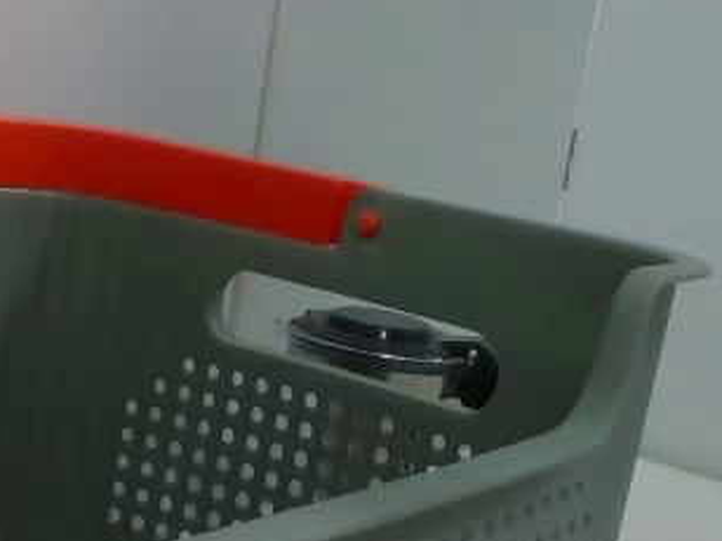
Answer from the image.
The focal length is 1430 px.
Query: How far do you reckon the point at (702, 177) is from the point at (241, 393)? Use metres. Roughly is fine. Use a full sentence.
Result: The direct distance between the point at (702, 177) and the point at (241, 393) works out to 0.52 m.
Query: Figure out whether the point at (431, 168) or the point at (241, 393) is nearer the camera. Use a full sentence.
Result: Between the point at (431, 168) and the point at (241, 393), the nearer to the camera turns out to be the point at (241, 393).
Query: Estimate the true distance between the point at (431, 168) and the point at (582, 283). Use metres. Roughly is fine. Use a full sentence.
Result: A string stretched from the point at (431, 168) to the point at (582, 283) would measure 0.38 m.
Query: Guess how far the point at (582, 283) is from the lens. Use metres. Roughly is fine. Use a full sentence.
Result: The estimated depth of the point at (582, 283) from the camera is 0.42 m.
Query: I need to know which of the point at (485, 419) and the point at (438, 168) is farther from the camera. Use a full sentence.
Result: For the point at (485, 419) versus the point at (438, 168), the deeper object is the point at (438, 168).
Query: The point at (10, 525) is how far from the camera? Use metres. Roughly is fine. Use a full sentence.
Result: From the viewpoint of this photo, the point at (10, 525) is 0.50 m away.
